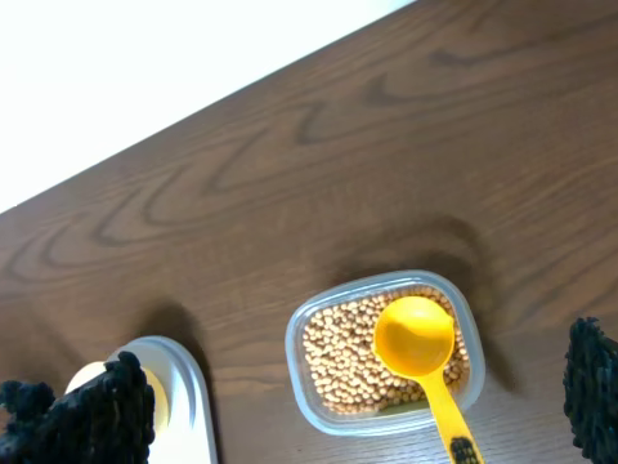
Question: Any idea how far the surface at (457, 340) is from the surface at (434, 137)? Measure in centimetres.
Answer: Close to 20.5 centimetres.

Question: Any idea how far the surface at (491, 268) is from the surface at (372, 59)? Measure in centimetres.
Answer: Close to 26.0 centimetres.

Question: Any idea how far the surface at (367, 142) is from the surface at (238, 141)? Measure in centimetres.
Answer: Close to 16.5 centimetres.

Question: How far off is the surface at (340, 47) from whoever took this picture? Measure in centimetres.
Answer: About 47.7 centimetres.

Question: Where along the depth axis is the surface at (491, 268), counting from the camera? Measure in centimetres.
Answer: Close to 37.3 centimetres.

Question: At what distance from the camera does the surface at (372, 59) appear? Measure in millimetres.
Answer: 459 millimetres.

